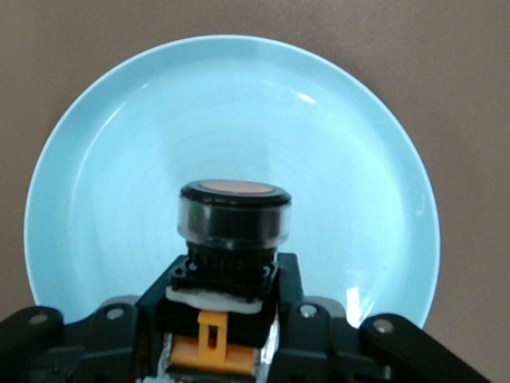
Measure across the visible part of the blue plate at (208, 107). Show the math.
True span ≈ 17.5 cm
Edges: (32, 177), (428, 182)
Span in pixels = √((428 − 32)² + (182 − 177)²) = 396 px
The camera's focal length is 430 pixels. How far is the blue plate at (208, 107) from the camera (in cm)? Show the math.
Distance from the camera = focal length × true span ÷ span in pixels = 430 × 17.5 ÷ 396 = 19.0 cm
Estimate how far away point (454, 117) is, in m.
0.20
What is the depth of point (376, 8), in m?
0.20
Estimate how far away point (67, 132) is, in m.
0.20
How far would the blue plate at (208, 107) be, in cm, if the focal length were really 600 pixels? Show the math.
Distance from the camera = focal length × true span ÷ span in pixels = 600 × 17.5 ÷ 396 = 26.5 cm
